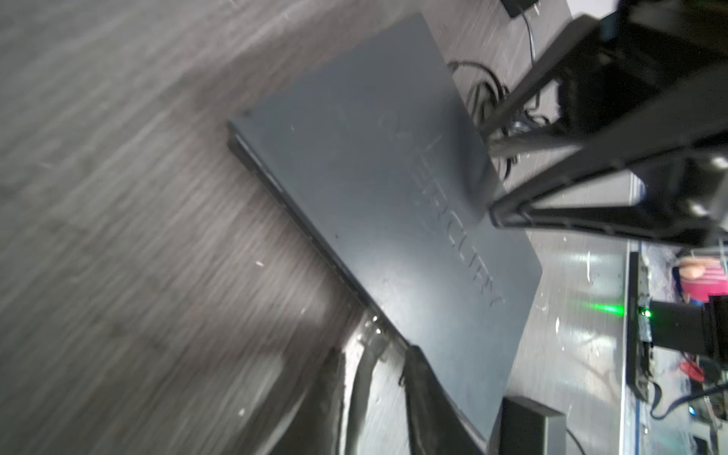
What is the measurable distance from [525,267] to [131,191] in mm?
186

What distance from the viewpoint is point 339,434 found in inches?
3.33

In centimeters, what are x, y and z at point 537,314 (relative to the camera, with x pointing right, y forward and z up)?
(13.6, 21.1, -7.5)

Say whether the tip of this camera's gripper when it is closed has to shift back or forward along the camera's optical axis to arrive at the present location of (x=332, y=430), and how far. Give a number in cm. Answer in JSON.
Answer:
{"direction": "back", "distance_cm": 2.3}

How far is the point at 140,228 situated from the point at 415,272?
90 millimetres

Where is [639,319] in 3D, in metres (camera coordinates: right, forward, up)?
(0.383, 0.366, -0.138)

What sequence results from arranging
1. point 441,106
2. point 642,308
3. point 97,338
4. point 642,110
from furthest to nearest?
point 642,308
point 441,106
point 642,110
point 97,338

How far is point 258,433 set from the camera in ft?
0.278

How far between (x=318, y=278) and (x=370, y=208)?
0.035m

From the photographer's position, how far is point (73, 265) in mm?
64

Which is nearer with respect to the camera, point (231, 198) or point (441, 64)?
point (231, 198)

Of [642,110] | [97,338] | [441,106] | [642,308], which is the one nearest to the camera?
[97,338]

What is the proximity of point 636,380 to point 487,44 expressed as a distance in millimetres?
438

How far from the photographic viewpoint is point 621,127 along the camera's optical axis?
3.52 inches

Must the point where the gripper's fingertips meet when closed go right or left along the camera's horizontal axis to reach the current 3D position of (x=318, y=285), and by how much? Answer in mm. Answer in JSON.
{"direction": "left", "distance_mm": 21}

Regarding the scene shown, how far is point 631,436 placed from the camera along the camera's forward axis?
0.325 metres

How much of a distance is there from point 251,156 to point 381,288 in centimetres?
5.9

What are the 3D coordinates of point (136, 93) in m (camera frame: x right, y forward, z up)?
(-0.070, 0.075, 0.034)

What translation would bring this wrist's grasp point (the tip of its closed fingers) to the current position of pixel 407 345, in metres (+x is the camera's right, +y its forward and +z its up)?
(0.014, 0.003, 0.006)

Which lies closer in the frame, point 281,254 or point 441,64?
point 281,254

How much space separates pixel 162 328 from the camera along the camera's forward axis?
73mm

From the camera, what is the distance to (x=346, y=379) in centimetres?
10.5

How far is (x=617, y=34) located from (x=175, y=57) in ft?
0.605

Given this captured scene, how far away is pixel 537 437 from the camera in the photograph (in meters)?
0.155

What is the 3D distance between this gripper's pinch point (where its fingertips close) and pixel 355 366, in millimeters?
18

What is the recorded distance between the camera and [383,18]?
13.7cm

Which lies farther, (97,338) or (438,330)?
(438,330)
